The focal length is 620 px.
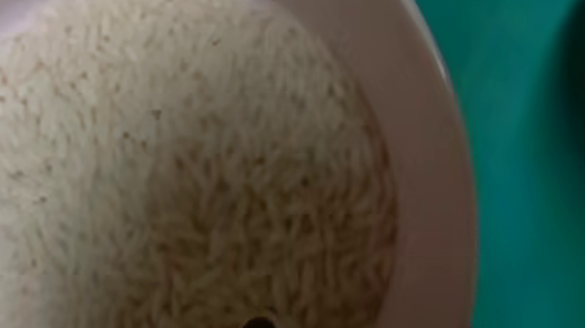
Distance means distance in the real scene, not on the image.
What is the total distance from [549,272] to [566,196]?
0.63 inches

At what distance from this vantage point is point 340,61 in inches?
4.36

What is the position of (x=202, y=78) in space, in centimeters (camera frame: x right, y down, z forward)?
(-1.7, -1.6, 11.8)

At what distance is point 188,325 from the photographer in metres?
0.12

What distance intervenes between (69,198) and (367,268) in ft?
0.19

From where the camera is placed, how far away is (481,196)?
124 millimetres

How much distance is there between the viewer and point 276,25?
11.4cm

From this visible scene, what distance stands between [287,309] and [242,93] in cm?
4.0

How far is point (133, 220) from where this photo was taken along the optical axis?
12.2cm

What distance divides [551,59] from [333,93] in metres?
0.05

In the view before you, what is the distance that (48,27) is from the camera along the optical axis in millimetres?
122

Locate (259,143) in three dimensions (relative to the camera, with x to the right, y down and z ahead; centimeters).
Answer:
(-0.6, -0.4, 11.6)

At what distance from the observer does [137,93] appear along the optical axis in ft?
0.39

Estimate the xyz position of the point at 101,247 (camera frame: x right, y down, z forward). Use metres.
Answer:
(-0.036, 0.016, 0.124)

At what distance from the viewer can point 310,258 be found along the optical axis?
11.3 centimetres

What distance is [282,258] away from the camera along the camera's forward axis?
0.12 m

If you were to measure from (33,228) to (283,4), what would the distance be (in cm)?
6.5

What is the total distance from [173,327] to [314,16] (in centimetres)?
6.3
